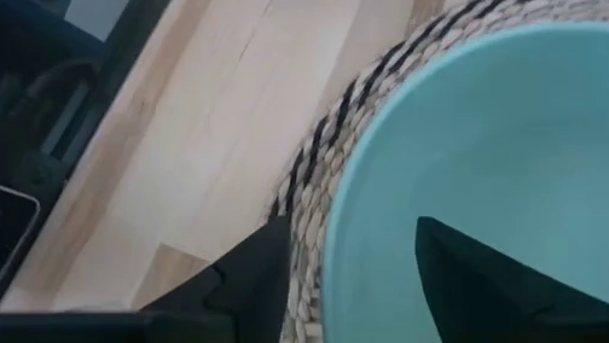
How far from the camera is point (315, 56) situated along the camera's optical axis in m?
0.20

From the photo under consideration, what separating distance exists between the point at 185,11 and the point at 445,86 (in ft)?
0.52

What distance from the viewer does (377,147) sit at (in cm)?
10.6

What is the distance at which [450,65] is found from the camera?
0.354 ft

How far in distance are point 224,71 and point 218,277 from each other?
152 mm

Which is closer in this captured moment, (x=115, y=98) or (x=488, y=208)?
(x=488, y=208)

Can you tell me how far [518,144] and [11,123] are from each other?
0.657 feet

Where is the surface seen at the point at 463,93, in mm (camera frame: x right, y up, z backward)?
(50, 25, -121)

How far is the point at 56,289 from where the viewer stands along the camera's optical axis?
0.577ft

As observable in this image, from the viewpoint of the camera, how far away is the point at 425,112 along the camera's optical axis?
0.12m

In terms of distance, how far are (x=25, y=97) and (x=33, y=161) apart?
0.090ft

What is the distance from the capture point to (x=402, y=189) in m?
0.13

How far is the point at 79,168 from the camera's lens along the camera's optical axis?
7.55 inches

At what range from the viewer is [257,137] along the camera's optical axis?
0.625 feet

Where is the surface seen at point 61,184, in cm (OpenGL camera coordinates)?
(-11.5, -0.6, -18.8)

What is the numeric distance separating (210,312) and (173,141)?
0.485 ft

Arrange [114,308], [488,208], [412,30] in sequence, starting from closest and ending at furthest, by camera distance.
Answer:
[488,208], [114,308], [412,30]

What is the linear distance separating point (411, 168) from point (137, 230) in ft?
0.41

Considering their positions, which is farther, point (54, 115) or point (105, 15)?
point (105, 15)

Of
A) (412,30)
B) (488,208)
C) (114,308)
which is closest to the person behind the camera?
(488,208)

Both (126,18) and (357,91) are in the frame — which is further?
(126,18)

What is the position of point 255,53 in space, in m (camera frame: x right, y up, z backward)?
(-0.025, 0.062, -0.204)

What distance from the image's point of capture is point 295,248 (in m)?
0.17
